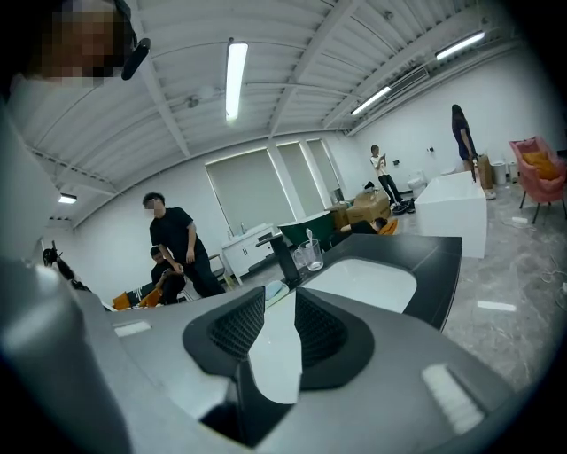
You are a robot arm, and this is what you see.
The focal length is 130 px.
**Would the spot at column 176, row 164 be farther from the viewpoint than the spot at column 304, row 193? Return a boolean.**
false

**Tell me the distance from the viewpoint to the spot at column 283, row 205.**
Somewhere near 3.1 m.

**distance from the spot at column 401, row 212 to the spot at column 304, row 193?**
I'd say 2.2 m.

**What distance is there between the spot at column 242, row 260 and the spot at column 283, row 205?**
Around 1.6 m, point to point.

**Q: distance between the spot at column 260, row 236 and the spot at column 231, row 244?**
It's about 0.5 m.

